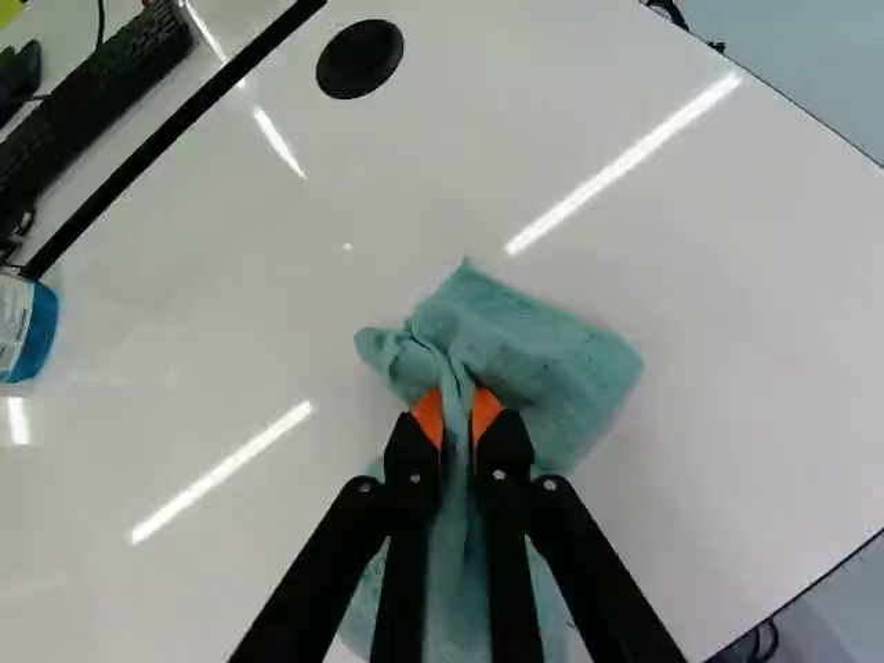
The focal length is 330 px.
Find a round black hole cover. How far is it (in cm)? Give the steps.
Pixel: (363, 54)
Opposite edges: (326, 92), (393, 25)
Apparent size = √((393 - 326)² + (92 - 25)²) = 95 px
Physical size ≈ 8.9 cm
Depth = focal length × physical size / apparent size = 330 × 8.9 / 95 = 30.9 cm
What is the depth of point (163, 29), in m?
0.344
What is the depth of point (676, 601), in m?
0.175
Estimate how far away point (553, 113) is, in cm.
25.1
